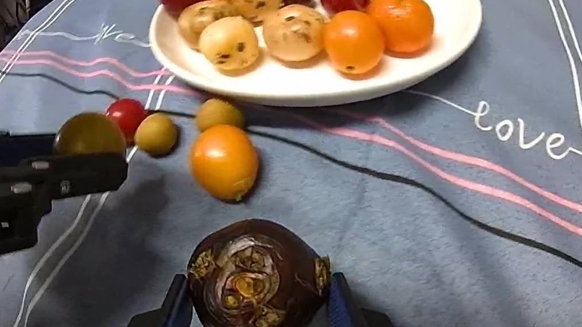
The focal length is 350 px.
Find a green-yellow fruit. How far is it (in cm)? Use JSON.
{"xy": [156, 135], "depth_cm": 20.9}
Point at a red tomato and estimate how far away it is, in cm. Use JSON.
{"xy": [127, 112], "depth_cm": 22.0}
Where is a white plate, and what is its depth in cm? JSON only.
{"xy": [456, 6], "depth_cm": 20.6}
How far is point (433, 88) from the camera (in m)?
0.196
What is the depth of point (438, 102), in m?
0.190
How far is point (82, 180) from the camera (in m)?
0.131
